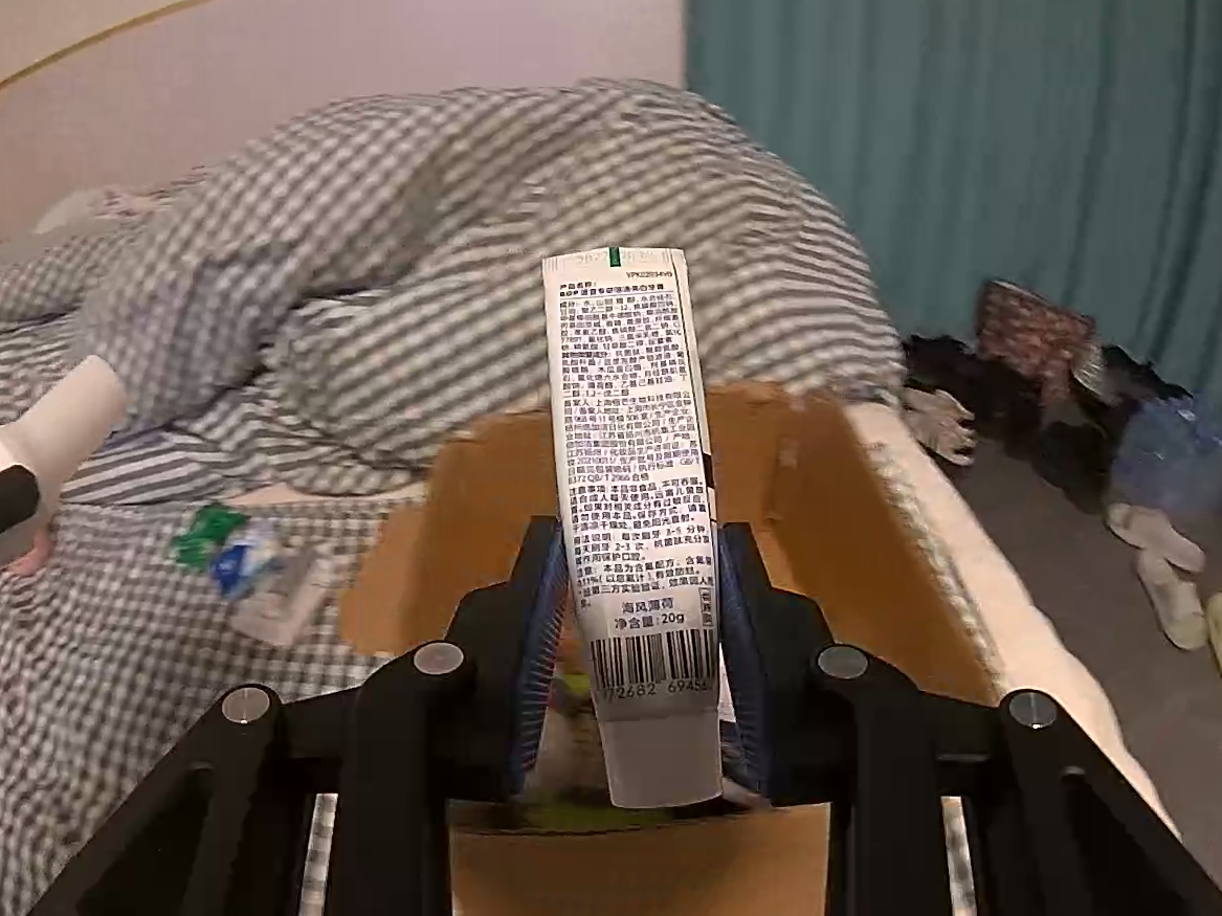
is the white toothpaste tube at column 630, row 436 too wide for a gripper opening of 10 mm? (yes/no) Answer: Yes.
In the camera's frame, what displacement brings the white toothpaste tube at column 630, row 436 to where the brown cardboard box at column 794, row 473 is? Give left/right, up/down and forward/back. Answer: 112 mm right, then 61 mm down, then 326 mm forward.
